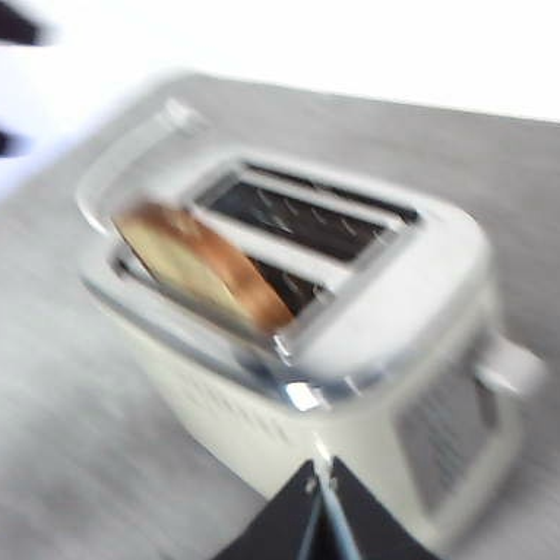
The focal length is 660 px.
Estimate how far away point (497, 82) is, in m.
0.696
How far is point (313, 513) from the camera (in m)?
0.104
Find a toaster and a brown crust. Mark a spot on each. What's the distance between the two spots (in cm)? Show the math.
Toaster: pixel (394, 373), depth ≈ 29.2 cm
Brown crust: pixel (260, 303), depth ≈ 33.6 cm
Difference in the image plane ≈ 7.2 cm
Depth difference = 33.6 - 29.2 = 4.4 cm
Distance = sqrt(difference in the image plane^2 + depth difference^2) = sqrt(7.2^2 + 4.4^2) = 8.4 cm
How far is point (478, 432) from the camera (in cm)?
36.4
